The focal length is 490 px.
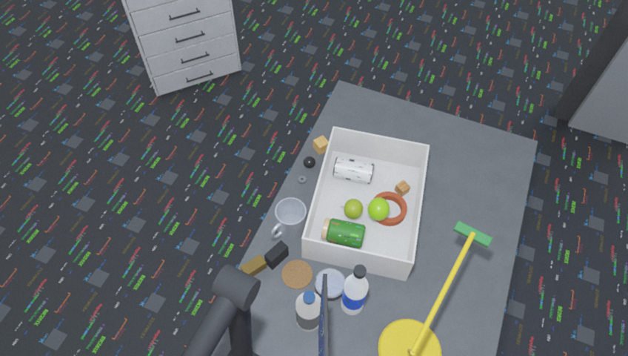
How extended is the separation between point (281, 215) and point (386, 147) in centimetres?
39.5

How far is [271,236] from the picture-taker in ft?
4.500

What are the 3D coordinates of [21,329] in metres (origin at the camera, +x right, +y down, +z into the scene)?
(-1.296, 0.672, 2.151)

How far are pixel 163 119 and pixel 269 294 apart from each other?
5.972 ft

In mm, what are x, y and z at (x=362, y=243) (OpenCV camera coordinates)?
(137, 185, 1367)

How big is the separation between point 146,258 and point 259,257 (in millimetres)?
1211

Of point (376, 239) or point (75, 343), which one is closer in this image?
point (376, 239)

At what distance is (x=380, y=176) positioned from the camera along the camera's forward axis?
1550mm

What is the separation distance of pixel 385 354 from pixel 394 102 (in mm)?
880

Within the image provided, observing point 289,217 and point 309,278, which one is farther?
point 289,217

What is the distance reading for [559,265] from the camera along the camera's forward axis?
237.0 centimetres

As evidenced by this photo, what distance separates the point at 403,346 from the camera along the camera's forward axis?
48.83 inches

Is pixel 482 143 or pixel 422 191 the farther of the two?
pixel 482 143

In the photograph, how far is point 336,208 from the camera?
148.1cm

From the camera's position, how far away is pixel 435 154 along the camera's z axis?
1607 mm

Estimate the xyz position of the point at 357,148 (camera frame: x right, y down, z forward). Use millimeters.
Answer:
(140, -94, 1565)

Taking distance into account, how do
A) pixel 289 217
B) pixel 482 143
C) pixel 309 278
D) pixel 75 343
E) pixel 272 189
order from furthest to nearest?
pixel 272 189 > pixel 75 343 > pixel 482 143 > pixel 289 217 > pixel 309 278

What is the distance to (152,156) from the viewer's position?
2.690 m

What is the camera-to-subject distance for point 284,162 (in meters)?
2.684

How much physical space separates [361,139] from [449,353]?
0.665 m

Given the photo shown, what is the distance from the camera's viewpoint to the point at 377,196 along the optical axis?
148.1 cm

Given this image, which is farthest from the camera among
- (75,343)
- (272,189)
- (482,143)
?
(272,189)

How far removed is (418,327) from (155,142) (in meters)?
1.975
